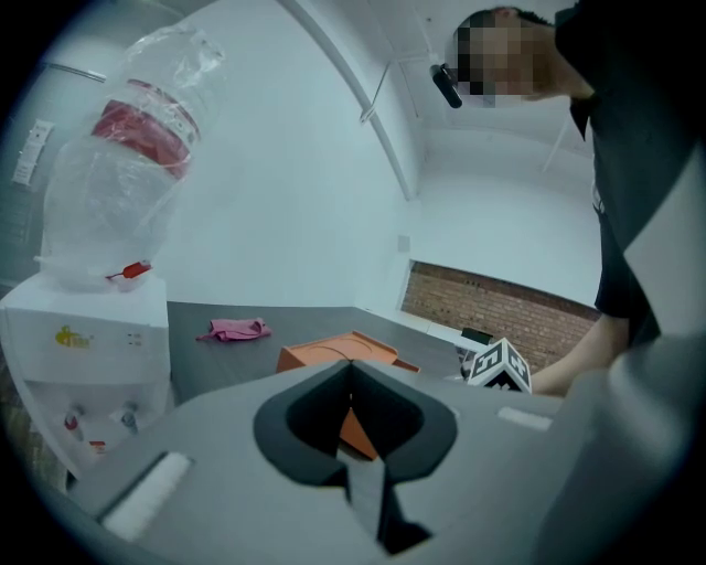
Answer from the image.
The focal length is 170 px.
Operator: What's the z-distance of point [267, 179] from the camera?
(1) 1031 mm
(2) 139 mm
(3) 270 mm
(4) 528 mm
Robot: (4) 528 mm
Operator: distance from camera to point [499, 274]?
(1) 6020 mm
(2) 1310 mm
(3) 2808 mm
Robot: (2) 1310 mm
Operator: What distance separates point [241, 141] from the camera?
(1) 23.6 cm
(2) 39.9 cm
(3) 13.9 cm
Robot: (2) 39.9 cm
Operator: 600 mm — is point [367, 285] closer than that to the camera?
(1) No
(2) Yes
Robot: (1) No
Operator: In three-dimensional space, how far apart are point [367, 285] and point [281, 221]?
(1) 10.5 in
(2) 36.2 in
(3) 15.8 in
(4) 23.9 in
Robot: (2) 36.2 in
